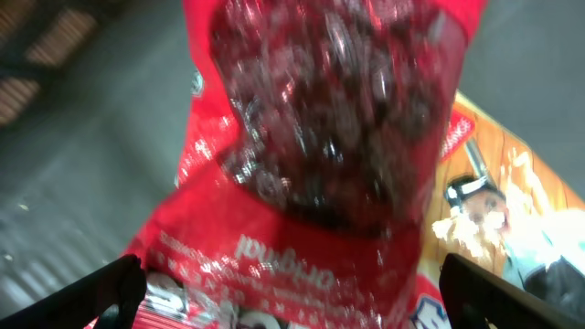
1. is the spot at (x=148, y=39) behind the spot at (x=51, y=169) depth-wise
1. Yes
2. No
2
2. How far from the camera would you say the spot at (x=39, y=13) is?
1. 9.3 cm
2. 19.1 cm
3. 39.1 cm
1
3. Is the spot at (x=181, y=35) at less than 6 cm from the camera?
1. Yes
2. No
2
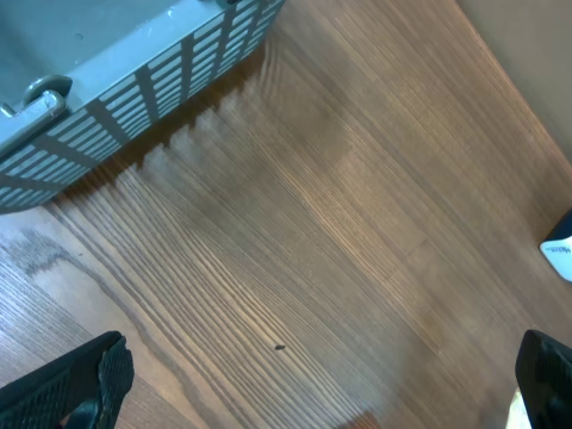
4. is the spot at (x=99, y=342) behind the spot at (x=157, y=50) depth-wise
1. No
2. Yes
1
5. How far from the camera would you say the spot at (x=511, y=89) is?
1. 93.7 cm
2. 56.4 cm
2
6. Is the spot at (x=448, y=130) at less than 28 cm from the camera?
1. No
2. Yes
1
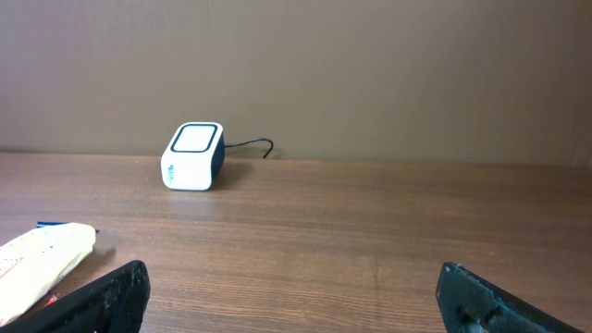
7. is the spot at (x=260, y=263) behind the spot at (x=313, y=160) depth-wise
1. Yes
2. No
2
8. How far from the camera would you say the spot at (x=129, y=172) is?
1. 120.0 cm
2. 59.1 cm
2
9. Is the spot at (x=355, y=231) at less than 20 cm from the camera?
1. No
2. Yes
1
